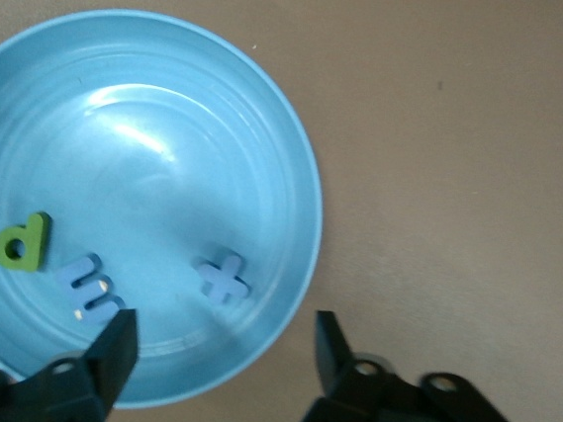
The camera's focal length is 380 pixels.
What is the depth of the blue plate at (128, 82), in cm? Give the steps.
True span ~ 19.7 cm
Edge pixels: (126, 11), (126, 407)
Apparent span = 407 - 11 = 396 px
Depth = focal length * true span / apparent span = 380 * 19.7 / 396 = 18.9 cm
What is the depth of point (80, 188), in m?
0.209
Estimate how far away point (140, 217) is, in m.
0.213
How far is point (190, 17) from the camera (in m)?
0.212
